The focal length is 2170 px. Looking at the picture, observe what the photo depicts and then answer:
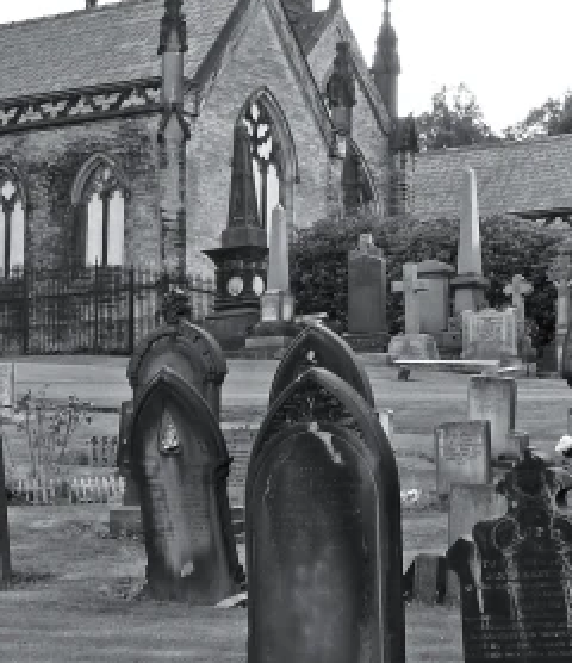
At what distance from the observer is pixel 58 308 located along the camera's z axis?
1866 inches

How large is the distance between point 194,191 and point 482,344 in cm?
1165

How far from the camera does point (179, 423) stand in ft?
49.6

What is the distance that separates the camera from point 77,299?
155ft

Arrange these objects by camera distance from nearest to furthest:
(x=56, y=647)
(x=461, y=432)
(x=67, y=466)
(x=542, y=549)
(x=542, y=549) → (x=56, y=647) → (x=461, y=432) → (x=67, y=466)

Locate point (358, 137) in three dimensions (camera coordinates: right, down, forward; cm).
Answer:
(186, -496, 5524)

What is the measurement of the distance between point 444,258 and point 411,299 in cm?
857

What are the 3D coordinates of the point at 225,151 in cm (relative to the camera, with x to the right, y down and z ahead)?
(-138, -410, 4922)

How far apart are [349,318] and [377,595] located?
3196cm

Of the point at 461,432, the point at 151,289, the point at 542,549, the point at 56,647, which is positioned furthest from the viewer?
the point at 151,289

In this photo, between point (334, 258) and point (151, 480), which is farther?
point (334, 258)

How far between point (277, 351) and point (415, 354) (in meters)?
2.40

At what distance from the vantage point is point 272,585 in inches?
398

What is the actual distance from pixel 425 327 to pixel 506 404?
18717 mm

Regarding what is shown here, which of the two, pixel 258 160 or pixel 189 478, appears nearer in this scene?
pixel 189 478

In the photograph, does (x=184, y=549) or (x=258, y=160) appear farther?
(x=258, y=160)

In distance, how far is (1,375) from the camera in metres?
28.8

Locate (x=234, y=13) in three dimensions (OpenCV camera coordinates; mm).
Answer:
(-1171, -7281, 49349)

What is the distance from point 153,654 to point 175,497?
8.13 feet

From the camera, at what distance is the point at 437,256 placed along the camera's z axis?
4826 centimetres

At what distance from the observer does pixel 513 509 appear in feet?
30.7

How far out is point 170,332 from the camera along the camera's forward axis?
18164mm

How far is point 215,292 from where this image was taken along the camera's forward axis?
4515cm
